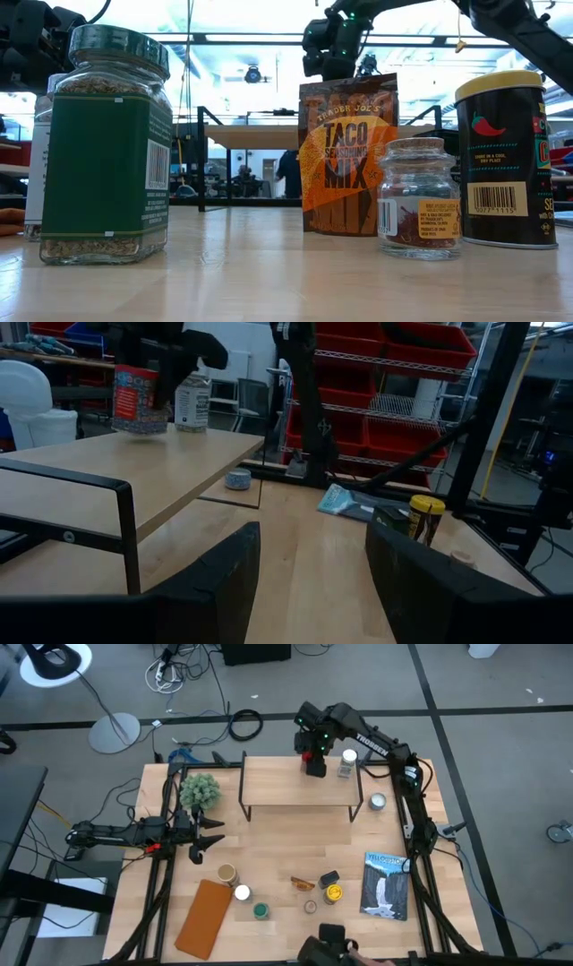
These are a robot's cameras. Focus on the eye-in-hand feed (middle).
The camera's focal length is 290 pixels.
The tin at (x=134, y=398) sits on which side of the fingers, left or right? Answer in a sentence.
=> To line up with the tin at (x=134, y=398), the gripper must shift left.
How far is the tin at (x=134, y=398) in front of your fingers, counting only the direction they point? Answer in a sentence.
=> The axial distance from the jaws to the tin at (x=134, y=398) is 26.9 cm.
